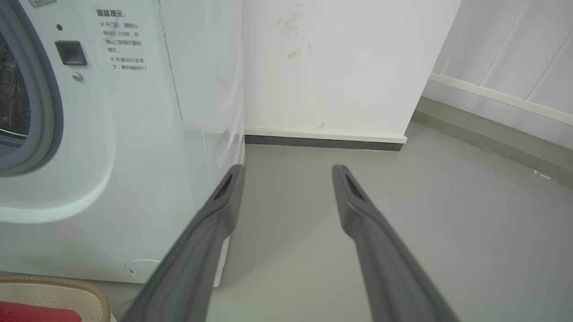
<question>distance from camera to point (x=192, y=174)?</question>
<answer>about 27.8 cm</answer>
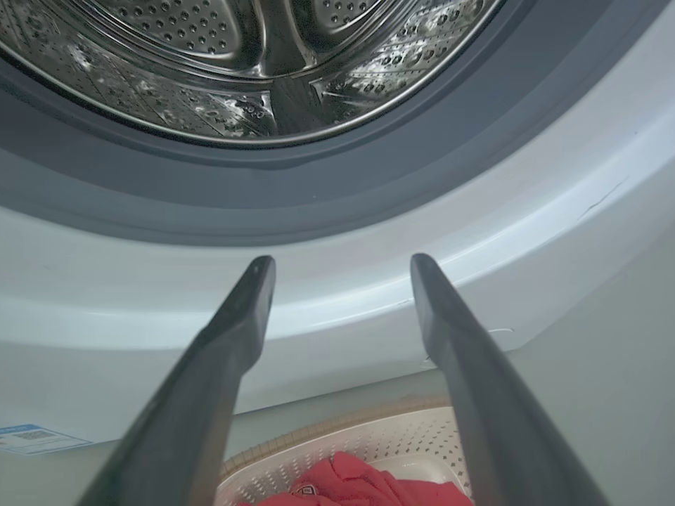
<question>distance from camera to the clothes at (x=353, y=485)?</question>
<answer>about 33.0 cm</answer>
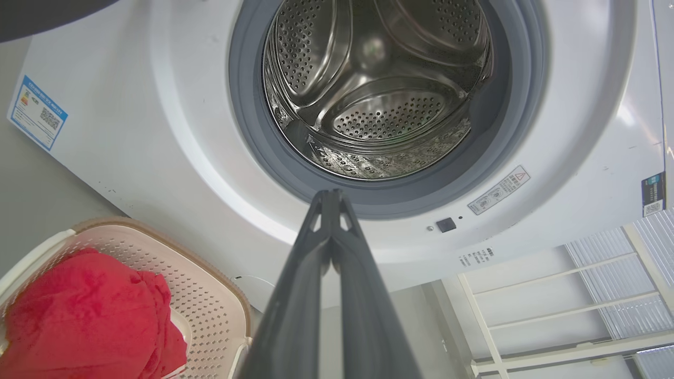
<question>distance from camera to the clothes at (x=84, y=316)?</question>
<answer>about 29.7 cm</answer>
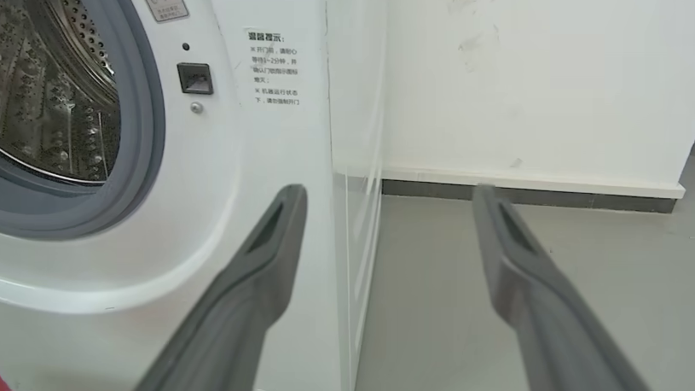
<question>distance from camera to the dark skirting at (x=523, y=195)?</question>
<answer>about 96.4 cm</answer>
